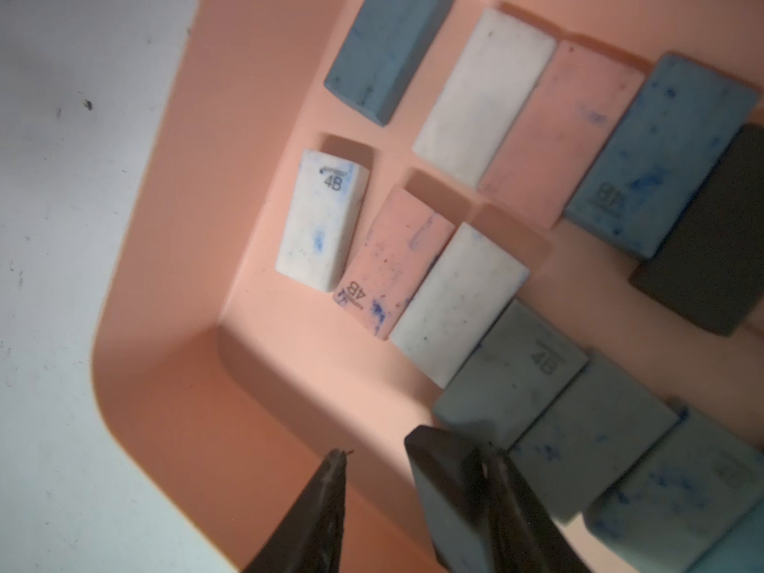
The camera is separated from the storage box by 0.125 metres.
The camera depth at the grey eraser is 0.096 metres.
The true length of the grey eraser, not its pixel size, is 0.040 metres.
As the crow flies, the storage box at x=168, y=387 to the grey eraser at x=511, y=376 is 0.128 metres.
